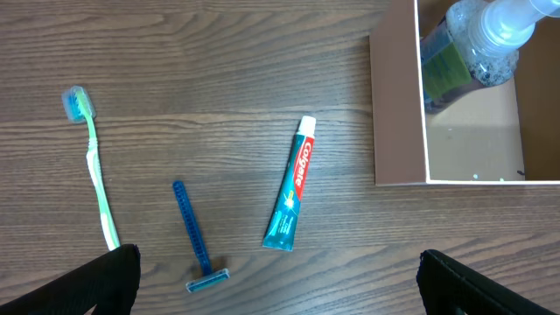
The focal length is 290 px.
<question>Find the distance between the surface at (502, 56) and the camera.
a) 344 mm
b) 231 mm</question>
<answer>b) 231 mm</answer>
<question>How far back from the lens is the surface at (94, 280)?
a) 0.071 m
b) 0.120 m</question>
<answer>a) 0.071 m</answer>
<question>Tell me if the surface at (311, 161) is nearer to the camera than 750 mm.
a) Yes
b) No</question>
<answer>a) Yes</answer>
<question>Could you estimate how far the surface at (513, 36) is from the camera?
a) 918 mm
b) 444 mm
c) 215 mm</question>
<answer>c) 215 mm</answer>
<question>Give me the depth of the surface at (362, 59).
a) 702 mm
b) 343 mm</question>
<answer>b) 343 mm</answer>
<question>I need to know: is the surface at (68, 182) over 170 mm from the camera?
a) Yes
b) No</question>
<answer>a) Yes</answer>
